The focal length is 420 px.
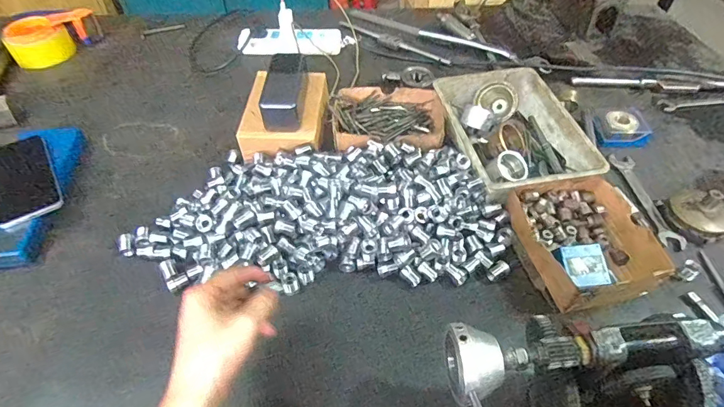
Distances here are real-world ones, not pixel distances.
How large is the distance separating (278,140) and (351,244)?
217 mm

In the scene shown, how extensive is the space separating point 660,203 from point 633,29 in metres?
0.527

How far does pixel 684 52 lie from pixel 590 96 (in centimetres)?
30.9

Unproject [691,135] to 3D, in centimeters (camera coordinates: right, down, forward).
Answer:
(56.1, -11.5, 71.0)

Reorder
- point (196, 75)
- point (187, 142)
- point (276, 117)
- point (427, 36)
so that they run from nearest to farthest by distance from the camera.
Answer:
point (276, 117) < point (187, 142) < point (196, 75) < point (427, 36)

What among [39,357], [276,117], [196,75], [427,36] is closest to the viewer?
[39,357]

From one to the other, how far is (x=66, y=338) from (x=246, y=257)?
8.72 inches

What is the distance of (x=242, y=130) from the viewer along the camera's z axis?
619 millimetres

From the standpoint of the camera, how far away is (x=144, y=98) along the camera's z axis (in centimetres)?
75.9

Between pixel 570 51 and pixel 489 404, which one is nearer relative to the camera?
pixel 489 404

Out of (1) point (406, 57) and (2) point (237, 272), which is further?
(1) point (406, 57)

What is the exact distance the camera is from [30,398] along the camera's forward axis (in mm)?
437

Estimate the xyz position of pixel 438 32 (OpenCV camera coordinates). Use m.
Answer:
(0.165, -0.366, 0.891)

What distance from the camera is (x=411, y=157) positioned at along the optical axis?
0.599 m

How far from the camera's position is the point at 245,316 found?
12.93 inches

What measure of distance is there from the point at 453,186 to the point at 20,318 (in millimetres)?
556

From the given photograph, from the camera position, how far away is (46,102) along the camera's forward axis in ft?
2.486

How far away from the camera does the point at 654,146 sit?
2.220ft

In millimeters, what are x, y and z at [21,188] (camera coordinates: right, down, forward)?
(-466, -20, 570)

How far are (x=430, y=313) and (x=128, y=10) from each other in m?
2.415

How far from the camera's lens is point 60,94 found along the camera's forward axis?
0.774 meters

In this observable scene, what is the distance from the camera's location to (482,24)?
951mm

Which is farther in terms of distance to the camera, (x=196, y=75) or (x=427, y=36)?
(x=427, y=36)
